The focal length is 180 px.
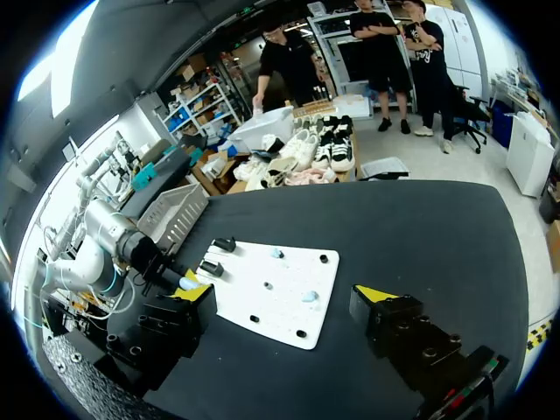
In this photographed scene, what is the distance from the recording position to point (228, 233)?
440 mm

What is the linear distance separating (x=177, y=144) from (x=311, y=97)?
159.60 inches

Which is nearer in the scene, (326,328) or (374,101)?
(326,328)

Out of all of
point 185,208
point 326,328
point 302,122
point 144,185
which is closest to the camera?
point 326,328

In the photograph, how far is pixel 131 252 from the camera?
0.799 ft

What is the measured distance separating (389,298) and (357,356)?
17.7 centimetres

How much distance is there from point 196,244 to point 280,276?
0.292m

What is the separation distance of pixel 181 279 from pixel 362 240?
0.327m

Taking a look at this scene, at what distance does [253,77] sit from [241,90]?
448 millimetres

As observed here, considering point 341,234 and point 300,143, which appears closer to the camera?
point 341,234

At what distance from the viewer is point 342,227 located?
32.2cm

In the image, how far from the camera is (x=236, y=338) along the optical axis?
0.253m

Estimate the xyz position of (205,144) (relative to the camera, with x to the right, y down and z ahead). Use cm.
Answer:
(-161.1, -153.5, 331.7)

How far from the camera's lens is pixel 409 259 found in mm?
230

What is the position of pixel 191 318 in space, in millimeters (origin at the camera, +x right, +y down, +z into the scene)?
(-42, 45, 67)

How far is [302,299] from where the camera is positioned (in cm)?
25.1

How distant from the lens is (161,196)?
2.301 ft

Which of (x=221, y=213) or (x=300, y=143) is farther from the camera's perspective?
(x=300, y=143)

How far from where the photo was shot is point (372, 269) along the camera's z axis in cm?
24.8

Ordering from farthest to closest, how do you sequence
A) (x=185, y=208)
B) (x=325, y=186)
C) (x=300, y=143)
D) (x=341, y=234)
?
(x=300, y=143) > (x=185, y=208) > (x=325, y=186) > (x=341, y=234)

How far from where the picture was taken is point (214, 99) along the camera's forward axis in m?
2.937

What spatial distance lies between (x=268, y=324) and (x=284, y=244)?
0.152 m

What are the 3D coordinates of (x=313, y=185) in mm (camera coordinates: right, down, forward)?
(71, -80, 430)
